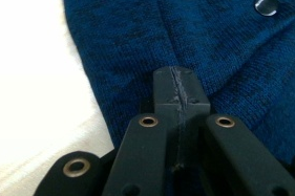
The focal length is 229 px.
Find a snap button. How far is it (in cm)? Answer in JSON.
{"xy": [267, 7], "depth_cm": 11.3}
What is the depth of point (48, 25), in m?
0.125
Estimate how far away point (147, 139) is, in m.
0.063
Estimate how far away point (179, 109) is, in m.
0.076
